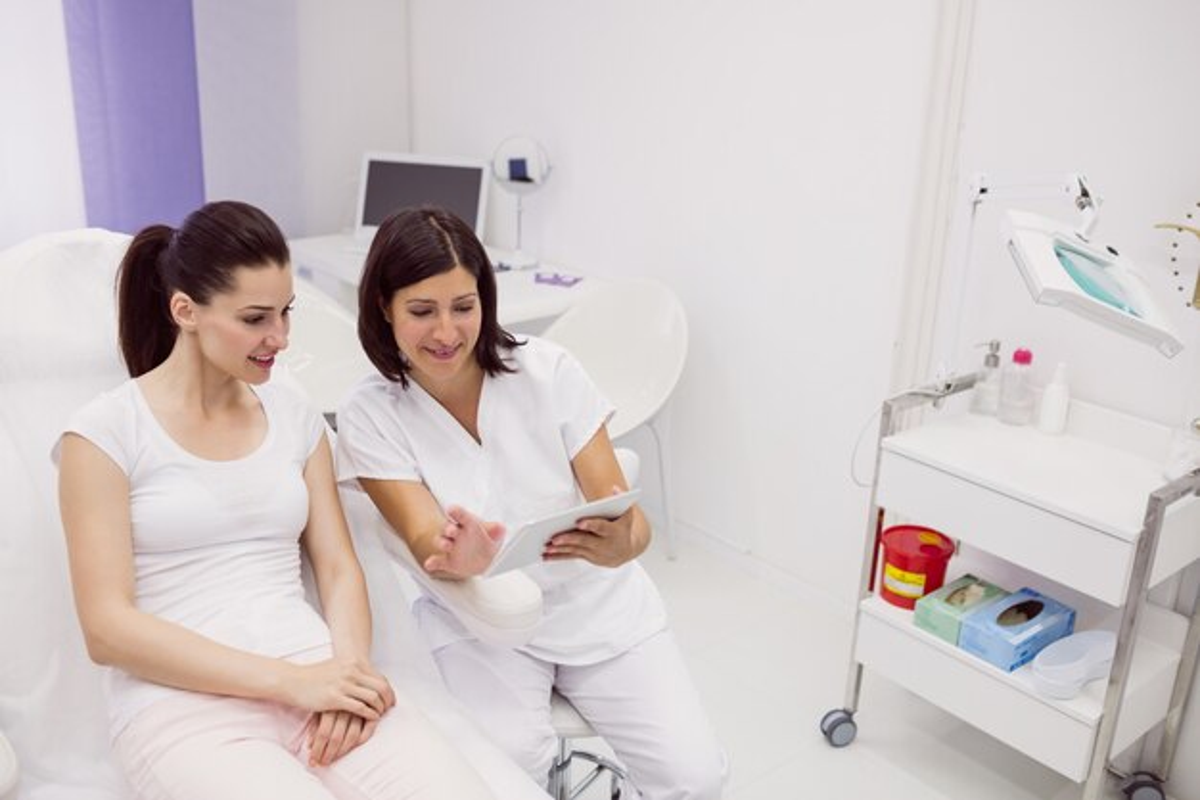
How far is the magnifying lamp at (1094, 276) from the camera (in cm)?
172.3
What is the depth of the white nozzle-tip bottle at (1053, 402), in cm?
210.7
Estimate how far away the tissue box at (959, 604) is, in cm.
209.2
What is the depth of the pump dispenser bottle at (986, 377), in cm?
222.3
